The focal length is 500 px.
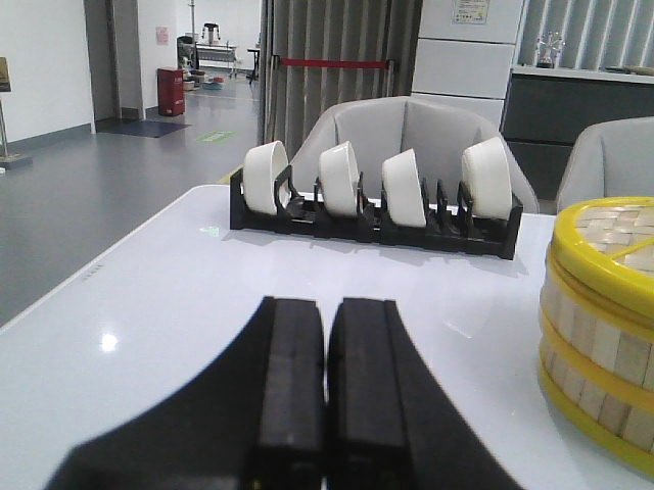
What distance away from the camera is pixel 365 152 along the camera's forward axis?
3.370ft

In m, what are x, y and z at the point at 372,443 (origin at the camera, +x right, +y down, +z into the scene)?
(0.007, 0.032, 0.074)

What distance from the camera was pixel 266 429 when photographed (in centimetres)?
7.4

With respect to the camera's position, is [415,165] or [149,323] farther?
[415,165]

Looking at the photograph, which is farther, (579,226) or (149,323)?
(149,323)

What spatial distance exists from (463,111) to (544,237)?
1.151ft

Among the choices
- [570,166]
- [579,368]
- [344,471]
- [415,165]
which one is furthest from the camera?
[570,166]

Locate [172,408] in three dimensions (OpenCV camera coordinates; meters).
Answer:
(-0.023, 0.028, 0.076)

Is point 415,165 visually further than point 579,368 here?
Yes

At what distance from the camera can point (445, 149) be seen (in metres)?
1.012

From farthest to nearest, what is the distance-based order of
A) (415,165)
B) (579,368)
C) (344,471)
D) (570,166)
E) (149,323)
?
1. (570,166)
2. (415,165)
3. (149,323)
4. (579,368)
5. (344,471)

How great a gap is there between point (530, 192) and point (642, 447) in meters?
0.632

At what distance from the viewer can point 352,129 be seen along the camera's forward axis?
3.350 ft

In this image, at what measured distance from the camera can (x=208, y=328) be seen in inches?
18.96

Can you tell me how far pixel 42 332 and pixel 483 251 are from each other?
20.85 inches

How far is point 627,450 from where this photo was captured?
0.349m

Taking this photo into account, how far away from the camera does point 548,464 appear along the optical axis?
1.142 feet

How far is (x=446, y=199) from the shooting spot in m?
0.763

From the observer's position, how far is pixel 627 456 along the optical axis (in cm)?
35.0

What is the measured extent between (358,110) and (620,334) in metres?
0.774

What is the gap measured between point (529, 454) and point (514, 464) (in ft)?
0.054

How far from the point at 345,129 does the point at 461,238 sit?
0.418m

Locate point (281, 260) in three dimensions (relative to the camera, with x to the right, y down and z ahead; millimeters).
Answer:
(-59, 49, 637)
